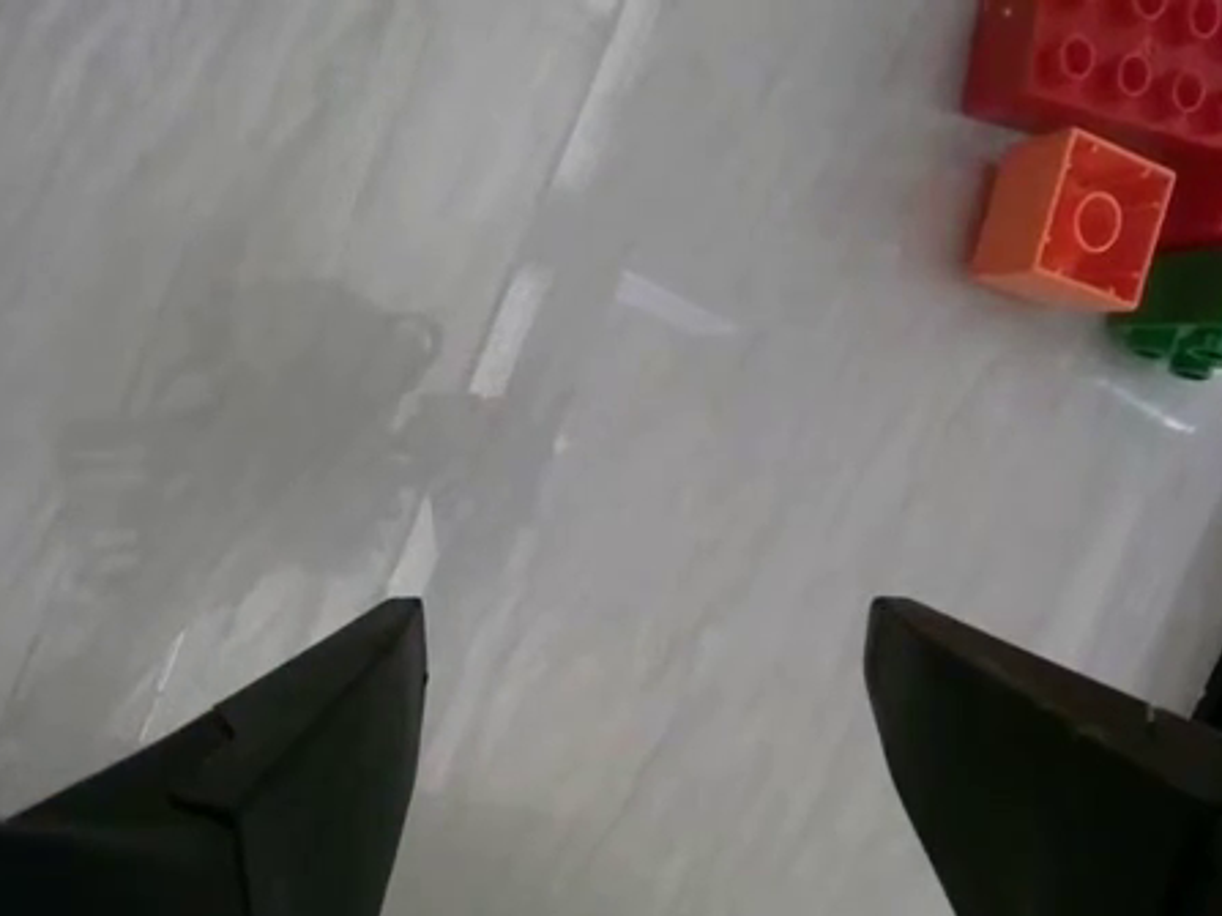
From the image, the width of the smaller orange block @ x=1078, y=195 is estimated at 3.9 cm.
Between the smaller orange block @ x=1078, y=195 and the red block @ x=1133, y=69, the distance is 3.0 cm.
